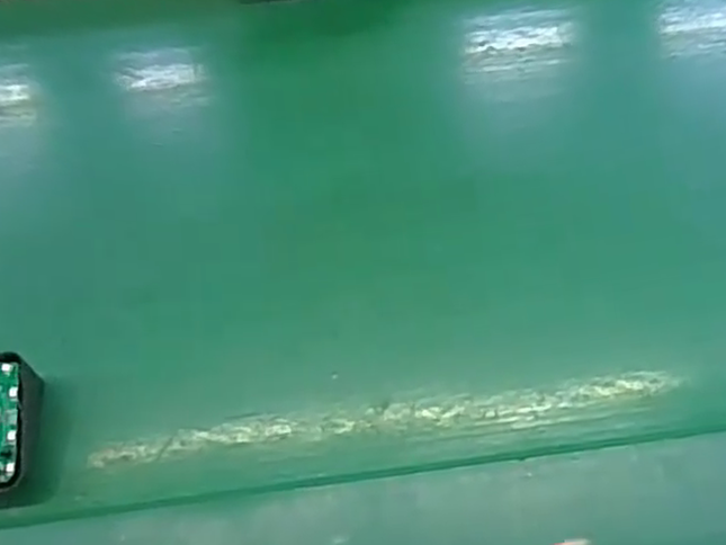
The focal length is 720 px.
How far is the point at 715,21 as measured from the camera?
52.8 centimetres

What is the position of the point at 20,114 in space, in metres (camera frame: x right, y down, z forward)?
(-0.243, -0.114, 0.532)

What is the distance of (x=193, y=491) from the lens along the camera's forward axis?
1.339ft

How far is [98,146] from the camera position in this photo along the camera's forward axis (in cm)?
52.7

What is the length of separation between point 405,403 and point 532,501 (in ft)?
0.280

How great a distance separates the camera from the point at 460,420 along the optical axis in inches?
15.73

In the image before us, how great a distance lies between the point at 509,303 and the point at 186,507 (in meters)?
0.267

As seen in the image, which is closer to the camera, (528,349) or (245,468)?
(245,468)

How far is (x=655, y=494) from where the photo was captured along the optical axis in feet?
1.212

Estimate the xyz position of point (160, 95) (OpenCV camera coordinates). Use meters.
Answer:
(-0.153, -0.136, 0.556)

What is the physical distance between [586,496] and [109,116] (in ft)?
1.349

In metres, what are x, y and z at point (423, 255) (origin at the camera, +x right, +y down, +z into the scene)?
(0.047, -0.014, 0.542)

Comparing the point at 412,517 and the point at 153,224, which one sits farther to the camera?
the point at 153,224

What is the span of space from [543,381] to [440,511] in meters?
0.203

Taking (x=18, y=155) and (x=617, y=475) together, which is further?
(x=18, y=155)

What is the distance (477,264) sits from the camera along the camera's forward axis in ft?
1.797

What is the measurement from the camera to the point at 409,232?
1.797 feet

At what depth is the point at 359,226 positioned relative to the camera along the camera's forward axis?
0.540 metres

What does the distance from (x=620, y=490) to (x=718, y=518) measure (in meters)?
0.049

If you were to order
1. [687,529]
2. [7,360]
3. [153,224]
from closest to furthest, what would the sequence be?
[687,529] < [7,360] < [153,224]

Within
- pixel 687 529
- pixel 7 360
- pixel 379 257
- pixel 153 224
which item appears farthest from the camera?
pixel 379 257

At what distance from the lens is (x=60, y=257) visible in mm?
481

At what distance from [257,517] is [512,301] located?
252mm
